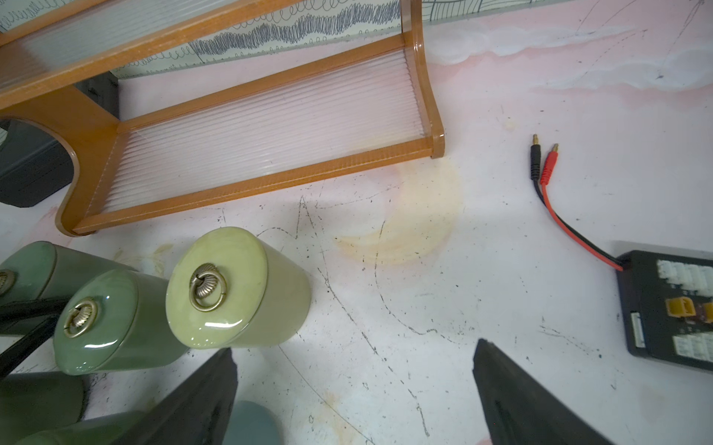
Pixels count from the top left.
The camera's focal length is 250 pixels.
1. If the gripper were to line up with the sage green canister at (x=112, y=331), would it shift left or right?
Left
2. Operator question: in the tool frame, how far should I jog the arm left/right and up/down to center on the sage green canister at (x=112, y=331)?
182 millimeters left, 68 millimeters down
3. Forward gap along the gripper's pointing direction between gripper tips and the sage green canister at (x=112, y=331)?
About 68 millimeters
